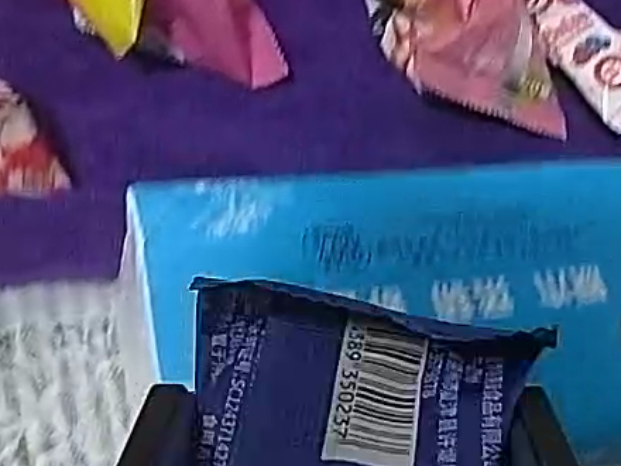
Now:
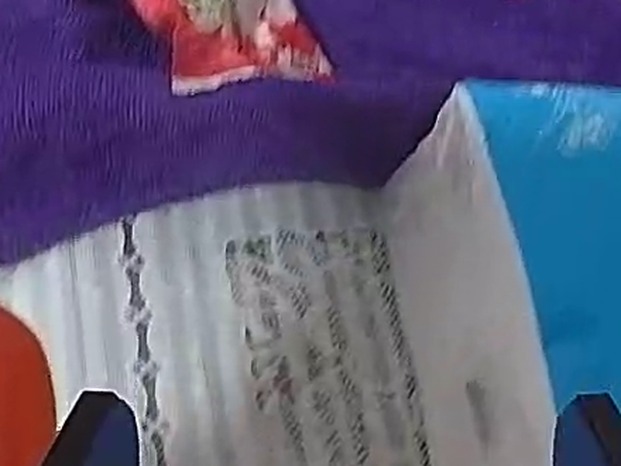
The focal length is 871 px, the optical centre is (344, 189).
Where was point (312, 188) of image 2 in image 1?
[53, 286]
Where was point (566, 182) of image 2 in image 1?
[210, 271]
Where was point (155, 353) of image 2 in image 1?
out of view
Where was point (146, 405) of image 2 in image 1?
out of view
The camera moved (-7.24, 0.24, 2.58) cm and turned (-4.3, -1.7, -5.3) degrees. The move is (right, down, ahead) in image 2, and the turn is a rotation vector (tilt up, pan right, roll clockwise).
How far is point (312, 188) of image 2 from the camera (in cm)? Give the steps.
Same point in image 1: (53, 286)
Lens distortion: too large to triangulate
Depth ≈ 22.7 cm
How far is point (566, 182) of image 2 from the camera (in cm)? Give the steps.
Same point in image 1: (210, 271)
Lens distortion: small
Without the rotation = (210, 271) rotated by (4.3, 1.7, 5.3) degrees = (233, 194)
Shift in x = 233 - 566 = -333 px
Pixels from centre = 233 - 344 = -111 px
Depth = (focal length · move right - pixels from centre · move ahead) / shift = (871 · (-7.24) - (-111) · 2.58) / (-333) = (-6306.04 - (-286.38)) / (-333) = -6019.66 / (-333) = 18.1 cm
